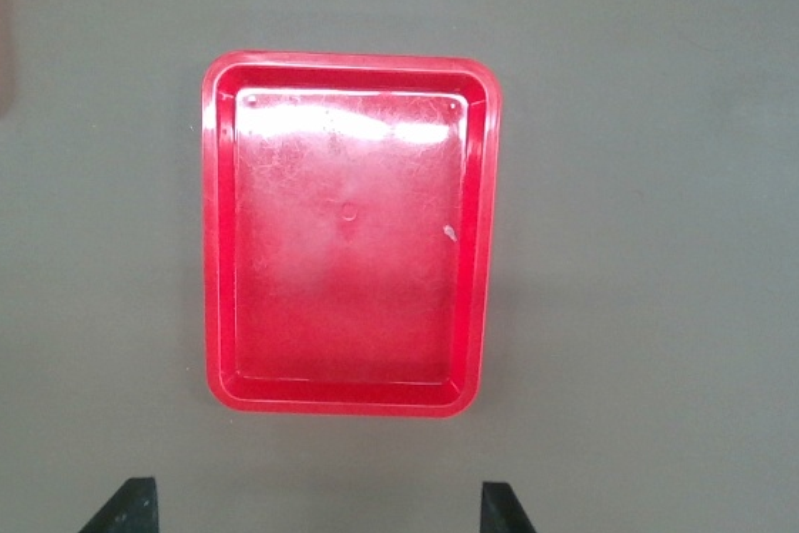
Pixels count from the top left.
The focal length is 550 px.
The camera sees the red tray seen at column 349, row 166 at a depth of 52.3cm.
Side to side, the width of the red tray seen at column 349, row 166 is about 26.2cm.
